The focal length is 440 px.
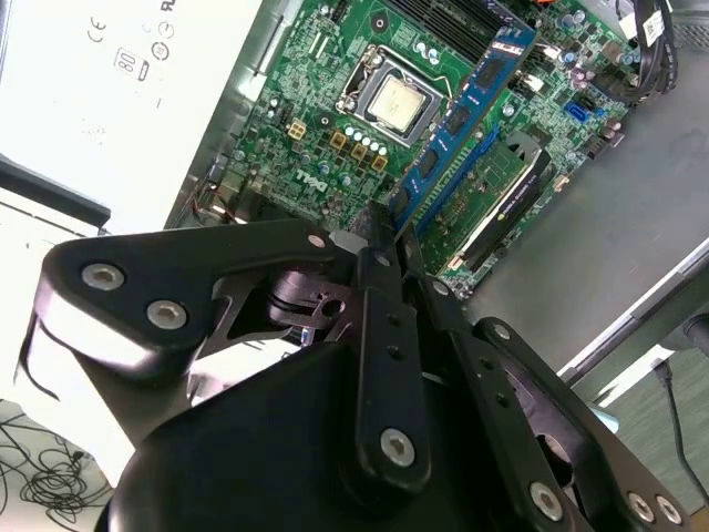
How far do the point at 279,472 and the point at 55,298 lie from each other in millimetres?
44

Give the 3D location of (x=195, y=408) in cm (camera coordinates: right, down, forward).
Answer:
(-2.4, 2.2, 6.7)

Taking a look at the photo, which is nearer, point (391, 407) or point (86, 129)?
point (391, 407)

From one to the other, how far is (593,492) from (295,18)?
30.3 centimetres

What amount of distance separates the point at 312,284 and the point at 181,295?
39mm

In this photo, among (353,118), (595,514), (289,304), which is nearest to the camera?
(595,514)

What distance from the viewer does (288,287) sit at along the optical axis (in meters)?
0.111

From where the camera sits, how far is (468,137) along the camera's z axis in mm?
144

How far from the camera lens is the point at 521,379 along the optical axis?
0.364ft

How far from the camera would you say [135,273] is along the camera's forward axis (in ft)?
0.256

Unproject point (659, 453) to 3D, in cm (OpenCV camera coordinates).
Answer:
(140.2, 87.5, 198.4)

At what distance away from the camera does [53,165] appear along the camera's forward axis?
0.189 metres

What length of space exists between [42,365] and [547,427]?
0.107m

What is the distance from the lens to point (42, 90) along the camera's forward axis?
173 millimetres

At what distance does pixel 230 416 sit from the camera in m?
0.066

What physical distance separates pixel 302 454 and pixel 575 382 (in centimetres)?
24.2

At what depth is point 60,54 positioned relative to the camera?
6.56 inches

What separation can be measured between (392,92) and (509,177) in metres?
0.101

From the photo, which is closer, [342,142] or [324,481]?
[324,481]

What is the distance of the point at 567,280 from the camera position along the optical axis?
310 mm

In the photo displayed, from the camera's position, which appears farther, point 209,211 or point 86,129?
point 209,211

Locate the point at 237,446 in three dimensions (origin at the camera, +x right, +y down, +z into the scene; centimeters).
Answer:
(-1.7, 2.6, 6.2)

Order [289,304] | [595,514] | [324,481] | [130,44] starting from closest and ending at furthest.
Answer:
[324,481], [595,514], [289,304], [130,44]
